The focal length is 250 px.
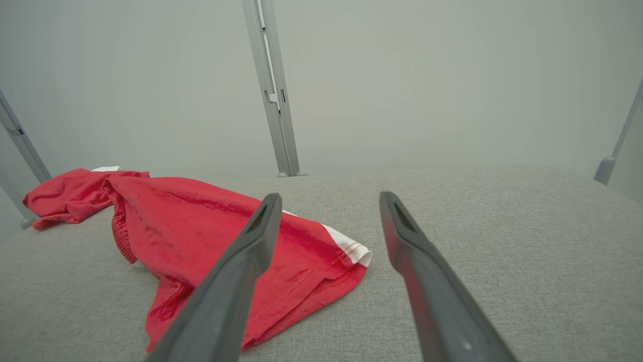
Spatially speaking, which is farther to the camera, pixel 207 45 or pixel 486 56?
pixel 207 45

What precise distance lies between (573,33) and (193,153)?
1133 millimetres

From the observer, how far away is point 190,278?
0.23 metres

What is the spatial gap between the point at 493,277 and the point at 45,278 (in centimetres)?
52.7

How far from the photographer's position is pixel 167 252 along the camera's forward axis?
10.08 inches

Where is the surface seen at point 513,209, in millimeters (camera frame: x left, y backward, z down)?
(-256, -325, 40)

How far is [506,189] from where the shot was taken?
37.2 cm

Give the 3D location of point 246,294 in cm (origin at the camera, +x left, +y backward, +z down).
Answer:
(2.2, -7.2, 3.3)

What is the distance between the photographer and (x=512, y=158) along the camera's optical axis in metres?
0.73

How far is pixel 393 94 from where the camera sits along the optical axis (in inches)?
27.15

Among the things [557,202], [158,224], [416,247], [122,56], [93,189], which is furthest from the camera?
[122,56]

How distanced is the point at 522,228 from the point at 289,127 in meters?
0.63

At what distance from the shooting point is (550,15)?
569 millimetres

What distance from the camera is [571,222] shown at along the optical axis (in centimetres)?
29.0

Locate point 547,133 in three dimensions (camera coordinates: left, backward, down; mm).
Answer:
(-651, -691, -132)

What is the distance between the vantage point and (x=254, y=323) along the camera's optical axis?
7.97 inches

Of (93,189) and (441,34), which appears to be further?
(441,34)

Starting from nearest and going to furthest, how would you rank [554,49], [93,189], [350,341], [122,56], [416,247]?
[416,247], [350,341], [93,189], [554,49], [122,56]

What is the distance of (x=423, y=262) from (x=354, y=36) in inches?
27.30

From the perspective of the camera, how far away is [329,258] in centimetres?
25.5

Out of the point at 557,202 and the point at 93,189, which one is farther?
the point at 93,189

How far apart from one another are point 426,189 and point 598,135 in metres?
0.71

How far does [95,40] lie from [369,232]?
973 millimetres
